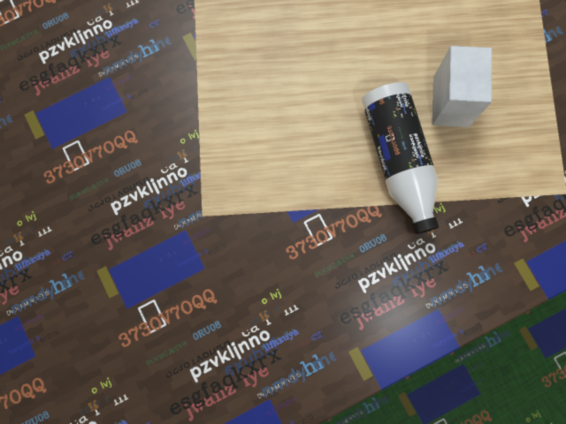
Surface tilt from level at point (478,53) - 0°
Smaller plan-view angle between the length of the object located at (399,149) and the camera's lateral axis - 75°
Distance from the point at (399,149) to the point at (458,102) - 8.8 centimeters
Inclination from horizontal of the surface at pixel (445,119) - 90°
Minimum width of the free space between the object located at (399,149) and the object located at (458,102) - 2.4 centimeters
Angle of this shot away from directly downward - 10°
